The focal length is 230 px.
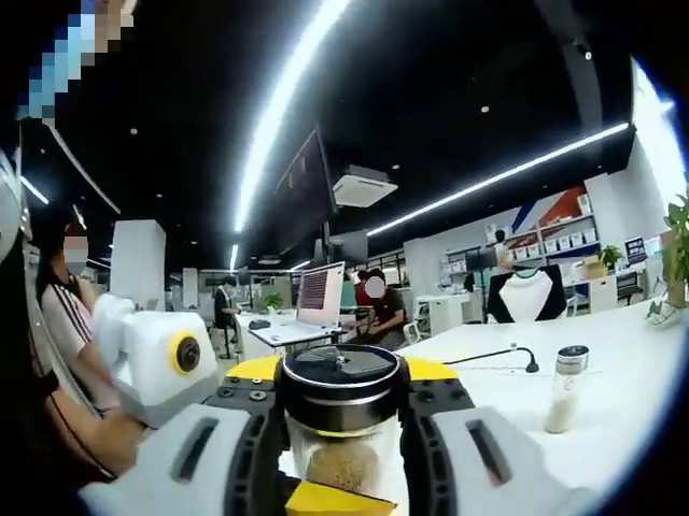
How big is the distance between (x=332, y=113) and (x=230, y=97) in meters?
1.064

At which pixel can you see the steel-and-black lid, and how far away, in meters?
(342, 376), 0.085 meters

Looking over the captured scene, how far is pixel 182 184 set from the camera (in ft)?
9.196

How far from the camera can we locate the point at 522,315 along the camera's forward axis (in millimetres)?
863

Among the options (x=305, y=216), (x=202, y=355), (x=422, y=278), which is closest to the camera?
(x=202, y=355)

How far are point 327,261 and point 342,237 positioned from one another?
1330 millimetres

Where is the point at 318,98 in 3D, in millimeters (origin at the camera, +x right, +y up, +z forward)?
(-228, 1550, 1810)

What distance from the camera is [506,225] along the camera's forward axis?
433.4 cm

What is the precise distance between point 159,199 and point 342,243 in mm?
3473

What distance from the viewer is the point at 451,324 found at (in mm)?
3096

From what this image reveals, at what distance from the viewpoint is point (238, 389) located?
0.220 feet

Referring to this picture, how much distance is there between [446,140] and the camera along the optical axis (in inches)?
97.39

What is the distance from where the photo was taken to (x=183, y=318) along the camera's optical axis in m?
0.115

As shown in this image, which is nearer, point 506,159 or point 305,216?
point 305,216

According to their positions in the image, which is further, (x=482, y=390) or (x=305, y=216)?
(x=305, y=216)

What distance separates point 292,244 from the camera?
1027mm

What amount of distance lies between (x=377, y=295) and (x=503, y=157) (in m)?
3.005

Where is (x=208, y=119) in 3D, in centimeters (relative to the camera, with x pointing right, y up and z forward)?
(-141.8, 146.6, 178.0)
